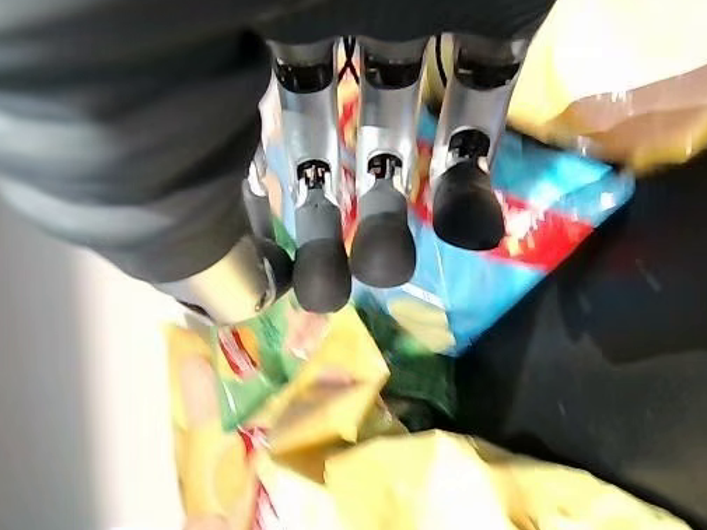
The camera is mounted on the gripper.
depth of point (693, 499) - 12 cm.
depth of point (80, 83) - 4 cm.
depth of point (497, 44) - 10 cm.
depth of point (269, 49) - 6 cm.
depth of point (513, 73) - 11 cm.
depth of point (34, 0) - 4 cm.
